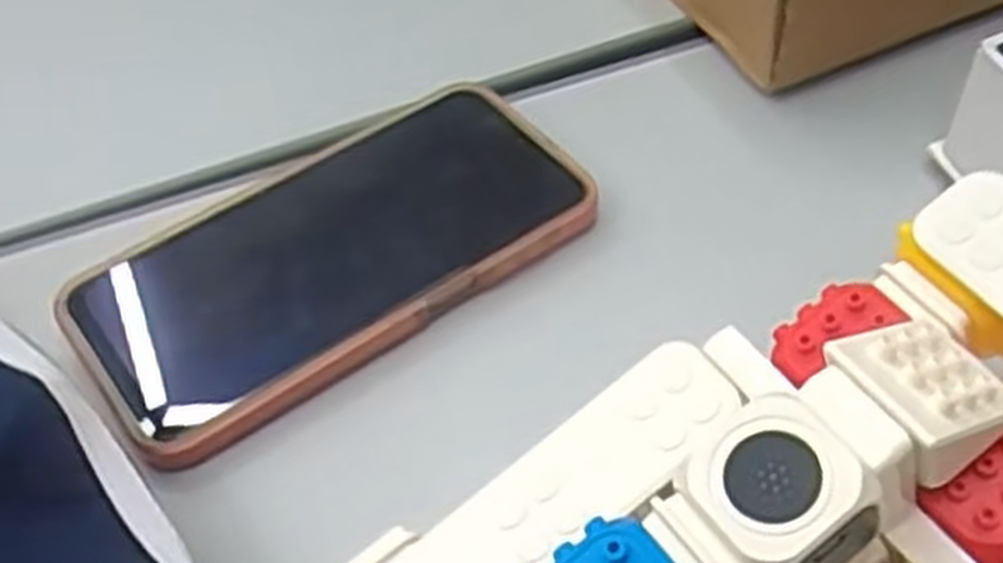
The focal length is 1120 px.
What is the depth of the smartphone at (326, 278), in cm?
37.0
